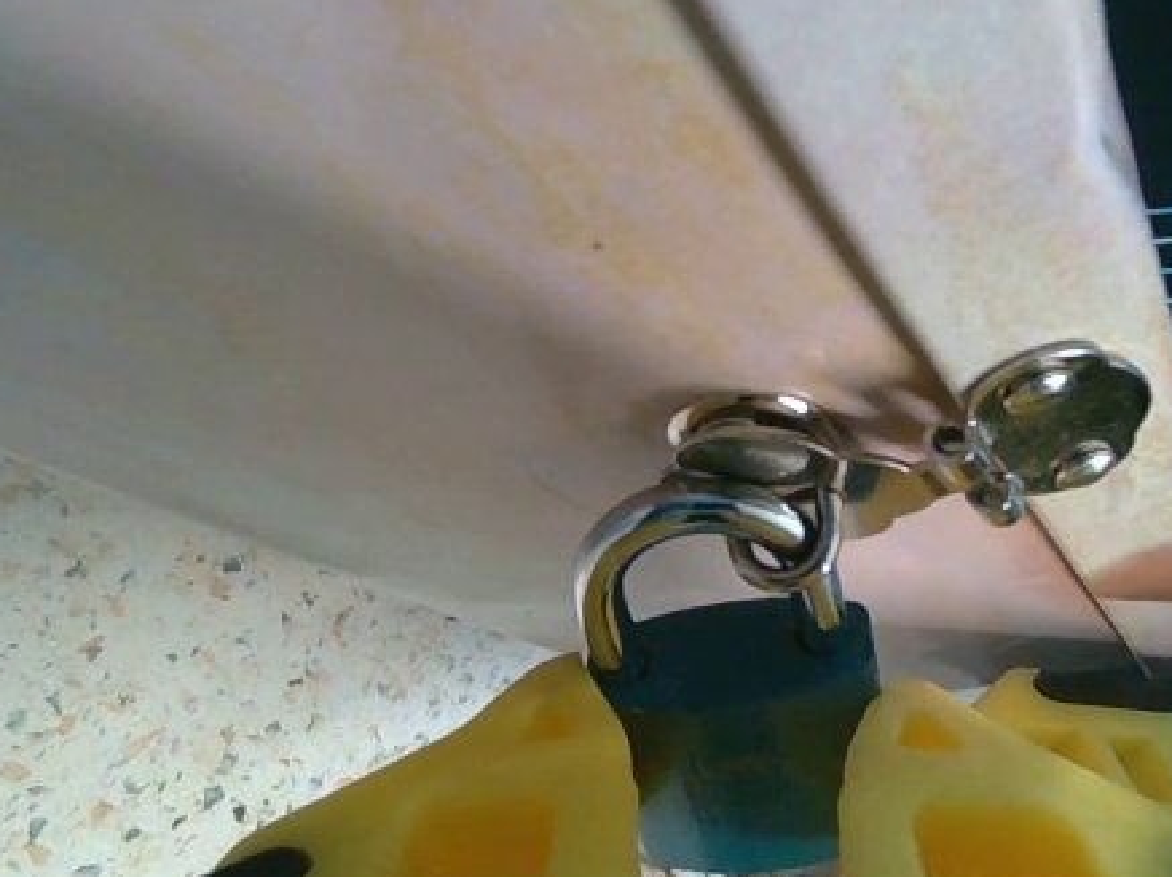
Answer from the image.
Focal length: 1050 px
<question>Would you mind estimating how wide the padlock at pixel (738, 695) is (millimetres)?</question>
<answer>22</answer>
